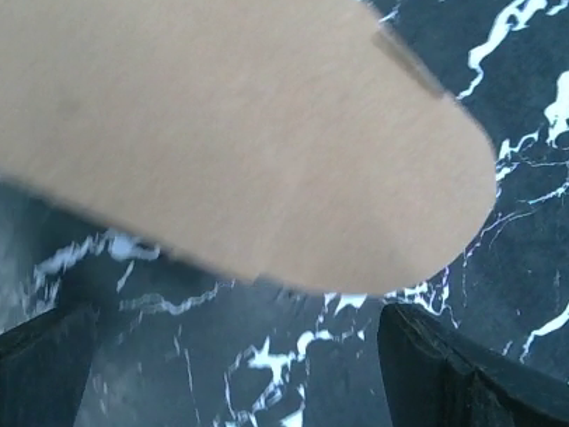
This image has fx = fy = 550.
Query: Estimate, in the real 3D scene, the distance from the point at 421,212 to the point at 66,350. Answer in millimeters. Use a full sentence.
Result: The distance from the point at 421,212 to the point at 66,350 is 86mm.
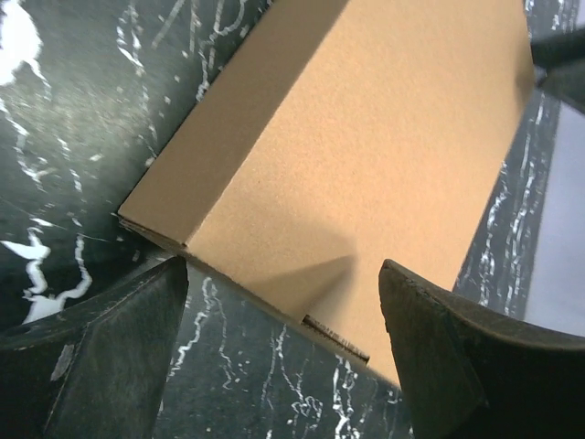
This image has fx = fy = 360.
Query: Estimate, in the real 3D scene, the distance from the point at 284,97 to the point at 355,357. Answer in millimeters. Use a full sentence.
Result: The distance from the point at 284,97 to the point at 355,357 is 122mm.
